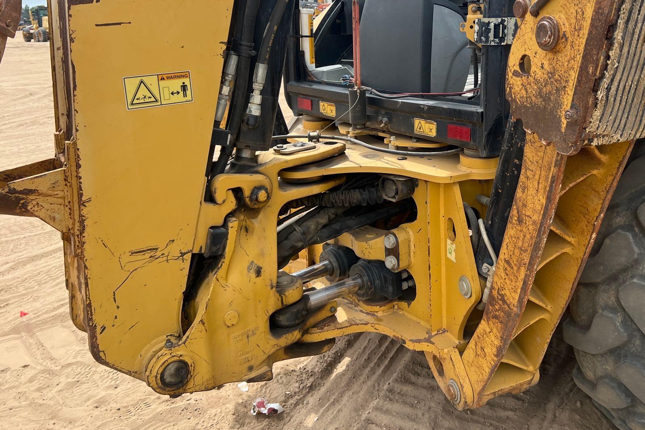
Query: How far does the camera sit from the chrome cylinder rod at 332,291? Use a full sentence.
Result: Seen from the camera, the chrome cylinder rod at 332,291 lies at a depth of 194 centimetres.
